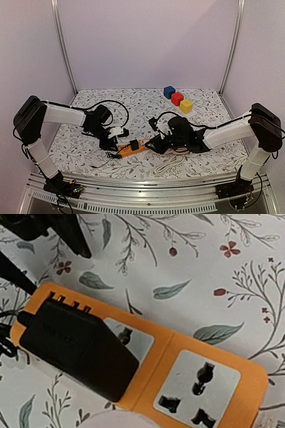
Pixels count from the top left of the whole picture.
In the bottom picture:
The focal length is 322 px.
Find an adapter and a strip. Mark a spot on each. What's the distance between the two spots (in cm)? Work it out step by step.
Adapter: pixel (76, 347), depth ≈ 12.9 cm
Strip: pixel (227, 403), depth ≈ 13.9 cm
Gap across the image ≈ 7.4 cm
Depth gap = 13.9 - 12.9 = 1.0 cm
Straight-line distance = √(gap across the image² + depth gap²) = √(7.4² + 1.0²) = 7.5 cm
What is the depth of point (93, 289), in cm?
24.1
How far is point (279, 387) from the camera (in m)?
0.160
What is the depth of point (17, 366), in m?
0.230
